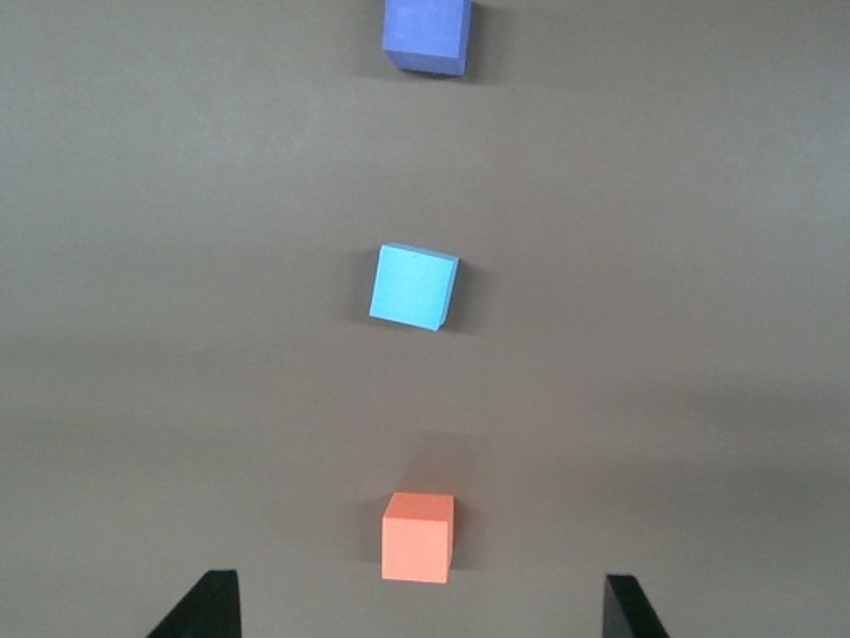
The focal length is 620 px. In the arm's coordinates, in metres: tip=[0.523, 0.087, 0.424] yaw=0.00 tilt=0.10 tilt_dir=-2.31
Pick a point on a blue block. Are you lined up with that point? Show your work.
Blue block: pixel (427, 15)
Spot straight below the gripper: (483, 339)
Error right in the picture ≈ -0.038 m
Error up in the picture ≈ 0.261 m
Picture right, in the arm's axes = (cos(yaw), sin(yaw)) = (cos(0.00), sin(0.00)) = (1.000, 0.000)
Picture up, in the arm's axes = (-sin(yaw), cos(yaw)) = (0.000, 1.000)
Move = error right * picture right + error up * picture up = -0.038 * (1.000, 0.000) + 0.261 * (0.000, 1.000) = (-0.038, 0.261) m
New position = tip + move = (0.523, 0.087) + (-0.038, 0.261) = (0.485, 0.348) m
Length of the move = sqrt((-0.038)^2 + 0.261^2) = 0.264 m
Lined up (within 0.02 m)? 0.264 >= 0.02, so no
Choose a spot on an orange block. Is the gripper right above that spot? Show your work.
Orange block: pixel (417, 518)
Spot straight below the gripper: (483, 339)
Error right in the picture ≈ -0.061 m
Error up in the picture ≈ -0.160 m
Picture right, in the arm's axes = (cos(yaw), sin(yaw)) = (cos(0.00), sin(0.00)) = (1.000, 0.000)
Picture up, in the arm's axes = (-sin(yaw), cos(yaw)) = (0.000, 1.000)
Move = error right * picture right + error up * picture up = -0.061 * (1.000, 0.000) + (-0.160) * (0.000, 1.000) = (-0.061, -0.160) m
New position = tip + move = (0.523, 0.087) + (-0.061, -0.160) = (0.462, -0.073) m
Length of the move = sqrt((-0.061)^2 + (-0.160)^2) = 0.171 m
Lined up (within 0.02 m)? 0.171 >= 0.02, so no
